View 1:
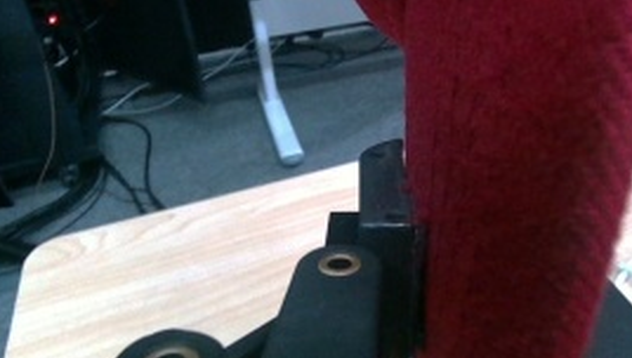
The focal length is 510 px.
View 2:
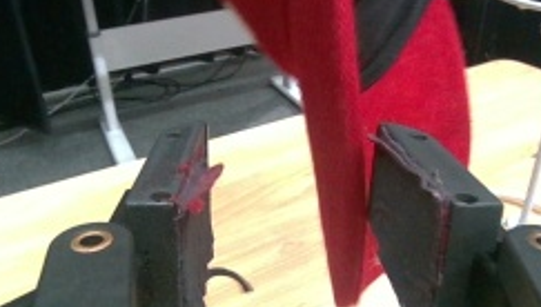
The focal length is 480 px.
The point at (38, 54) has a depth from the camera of 192.8 cm.
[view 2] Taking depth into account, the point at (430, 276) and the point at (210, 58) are 234.8 cm apart.
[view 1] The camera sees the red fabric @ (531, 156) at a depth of 5.2 cm.
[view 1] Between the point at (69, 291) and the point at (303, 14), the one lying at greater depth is the point at (303, 14).
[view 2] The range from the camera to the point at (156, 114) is 192.3 cm.
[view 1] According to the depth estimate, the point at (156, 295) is 39.5 cm from the camera.
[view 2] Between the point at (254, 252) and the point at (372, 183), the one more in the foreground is the point at (372, 183).
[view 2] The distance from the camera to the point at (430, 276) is 7.9 cm.
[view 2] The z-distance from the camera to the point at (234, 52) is 239.1 cm.
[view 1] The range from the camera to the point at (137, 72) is 181.7 cm.
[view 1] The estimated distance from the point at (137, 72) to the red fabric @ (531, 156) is 190.8 cm.
